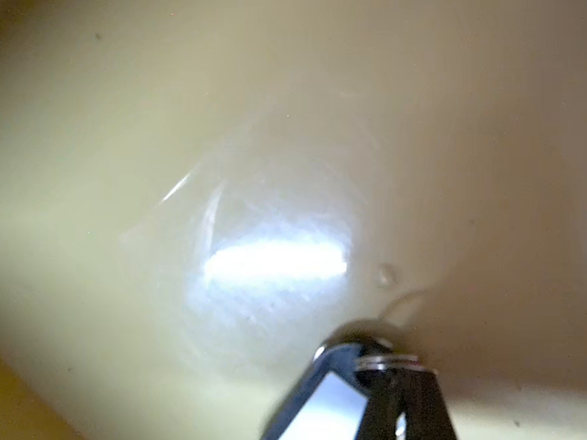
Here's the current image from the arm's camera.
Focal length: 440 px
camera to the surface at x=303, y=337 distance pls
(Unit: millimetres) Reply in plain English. Along the camera's viewing axis, the surface at x=303, y=337 is 111mm out.
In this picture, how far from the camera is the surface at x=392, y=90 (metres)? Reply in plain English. The estimated depth of the surface at x=392, y=90 from the camera is 0.08m.
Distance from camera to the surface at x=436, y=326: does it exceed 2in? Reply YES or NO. YES
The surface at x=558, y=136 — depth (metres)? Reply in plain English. The surface at x=558, y=136 lies at roughly 0.08m from the camera.
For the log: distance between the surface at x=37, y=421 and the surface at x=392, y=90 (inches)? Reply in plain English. The surface at x=37, y=421 and the surface at x=392, y=90 are 5in apart.
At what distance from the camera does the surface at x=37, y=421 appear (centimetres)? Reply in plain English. The z-distance from the camera to the surface at x=37, y=421 is 14cm.
